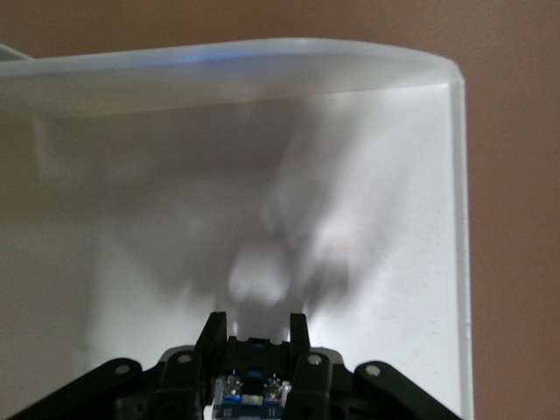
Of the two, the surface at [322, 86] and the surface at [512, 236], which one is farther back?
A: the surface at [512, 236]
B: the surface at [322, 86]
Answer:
A: the surface at [512, 236]
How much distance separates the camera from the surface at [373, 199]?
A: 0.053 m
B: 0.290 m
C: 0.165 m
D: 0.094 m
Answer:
C: 0.165 m
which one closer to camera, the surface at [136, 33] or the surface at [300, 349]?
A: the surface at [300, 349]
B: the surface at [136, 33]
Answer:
A: the surface at [300, 349]
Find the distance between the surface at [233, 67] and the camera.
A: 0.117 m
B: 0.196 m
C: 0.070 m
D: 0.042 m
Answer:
A: 0.117 m
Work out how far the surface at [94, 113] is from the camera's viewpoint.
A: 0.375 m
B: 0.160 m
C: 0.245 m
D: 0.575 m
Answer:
B: 0.160 m
